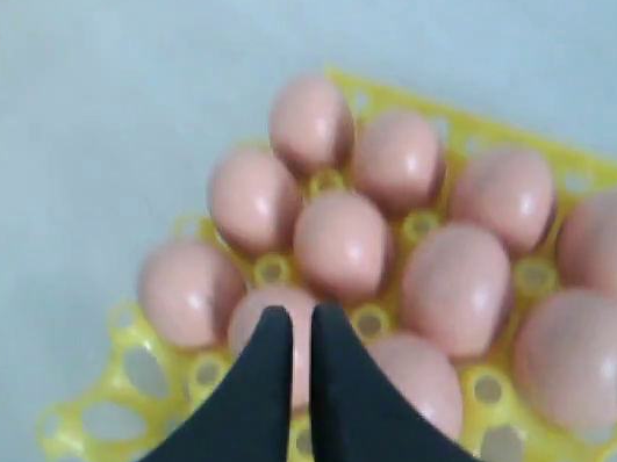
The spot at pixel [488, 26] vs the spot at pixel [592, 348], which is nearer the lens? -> The spot at pixel [592, 348]
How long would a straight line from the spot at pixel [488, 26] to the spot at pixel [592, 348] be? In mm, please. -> 240 mm
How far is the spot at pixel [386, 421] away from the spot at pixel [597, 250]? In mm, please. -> 170 mm
